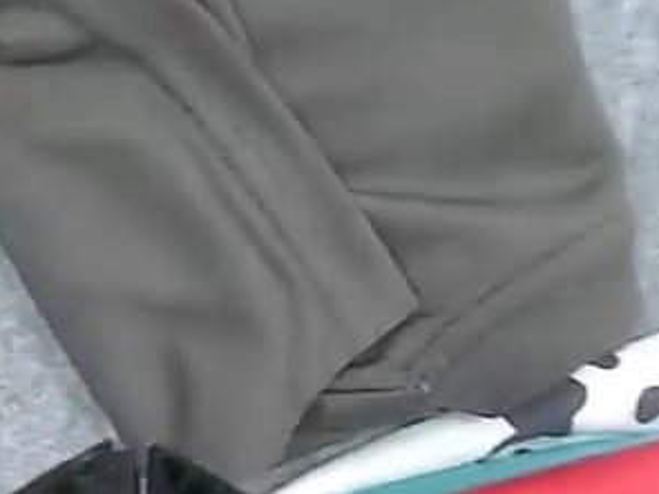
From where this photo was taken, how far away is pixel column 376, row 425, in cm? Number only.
26.5
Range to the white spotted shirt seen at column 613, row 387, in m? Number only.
0.261
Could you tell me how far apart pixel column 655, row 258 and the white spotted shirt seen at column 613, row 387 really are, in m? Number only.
0.036
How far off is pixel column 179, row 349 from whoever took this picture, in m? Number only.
0.246
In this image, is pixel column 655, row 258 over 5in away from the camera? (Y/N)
Y.
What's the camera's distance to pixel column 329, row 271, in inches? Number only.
9.8
